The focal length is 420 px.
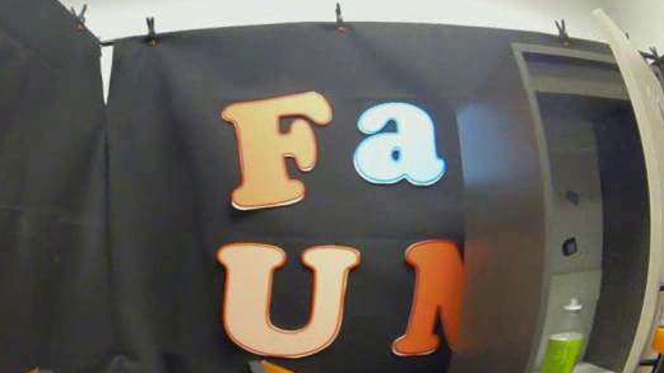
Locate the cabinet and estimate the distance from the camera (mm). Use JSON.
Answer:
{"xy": [491, 231], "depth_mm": 748}

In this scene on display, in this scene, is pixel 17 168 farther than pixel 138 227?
No

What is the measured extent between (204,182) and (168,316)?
0.422 metres

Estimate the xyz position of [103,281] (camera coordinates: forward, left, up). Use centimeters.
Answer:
(87.5, 55.3, -28.3)

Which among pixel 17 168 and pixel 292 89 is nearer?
pixel 17 168

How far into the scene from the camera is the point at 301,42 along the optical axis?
3.845 ft

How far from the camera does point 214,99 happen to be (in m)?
1.099

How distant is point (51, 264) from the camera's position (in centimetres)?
66.5

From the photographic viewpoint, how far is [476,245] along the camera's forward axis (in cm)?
82.1

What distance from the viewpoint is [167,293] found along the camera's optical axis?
3.191ft

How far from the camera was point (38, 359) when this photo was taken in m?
0.570

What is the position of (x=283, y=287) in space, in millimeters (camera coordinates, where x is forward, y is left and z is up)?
(975, 108, -278)

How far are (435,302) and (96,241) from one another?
869 millimetres

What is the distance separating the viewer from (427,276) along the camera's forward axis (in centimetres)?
98.7

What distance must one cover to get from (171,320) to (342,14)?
3.788ft

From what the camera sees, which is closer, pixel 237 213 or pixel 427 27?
pixel 237 213

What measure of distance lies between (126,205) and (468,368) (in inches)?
37.18

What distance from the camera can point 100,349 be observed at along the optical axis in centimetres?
79.4
